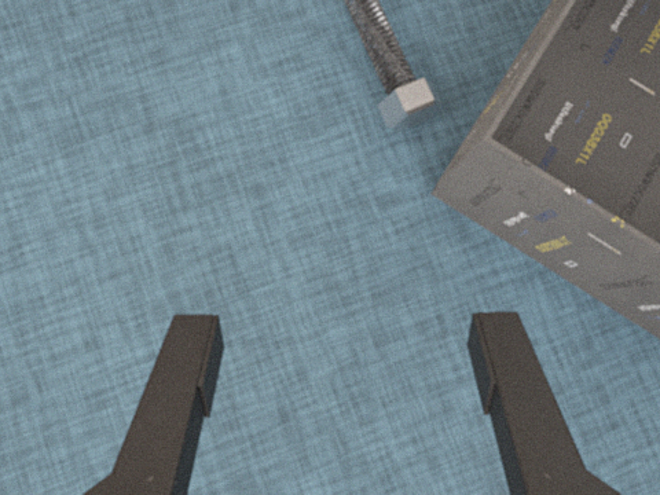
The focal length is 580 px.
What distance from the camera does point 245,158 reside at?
28.1 cm

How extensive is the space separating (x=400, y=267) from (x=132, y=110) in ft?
0.489

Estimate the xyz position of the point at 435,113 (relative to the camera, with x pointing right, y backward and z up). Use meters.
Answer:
(0.052, -0.289, 0.066)

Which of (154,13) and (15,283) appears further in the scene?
(154,13)

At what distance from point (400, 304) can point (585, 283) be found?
0.282 ft

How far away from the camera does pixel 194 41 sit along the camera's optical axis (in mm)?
288

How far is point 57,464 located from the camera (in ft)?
0.850

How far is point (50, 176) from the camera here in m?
0.276

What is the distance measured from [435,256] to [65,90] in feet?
0.639

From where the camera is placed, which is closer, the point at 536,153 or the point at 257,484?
the point at 257,484

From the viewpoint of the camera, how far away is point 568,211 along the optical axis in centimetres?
21.1

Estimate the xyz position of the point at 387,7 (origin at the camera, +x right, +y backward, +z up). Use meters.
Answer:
(0.029, -0.295, 0.122)

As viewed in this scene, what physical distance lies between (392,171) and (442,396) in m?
0.109

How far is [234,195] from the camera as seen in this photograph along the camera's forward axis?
0.279 metres

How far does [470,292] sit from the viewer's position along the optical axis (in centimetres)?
27.7

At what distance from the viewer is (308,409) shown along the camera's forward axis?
267 mm

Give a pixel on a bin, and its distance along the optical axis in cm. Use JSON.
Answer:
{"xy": [651, 158], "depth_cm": 28.7}

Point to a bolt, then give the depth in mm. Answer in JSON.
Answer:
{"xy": [392, 69], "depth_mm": 271}
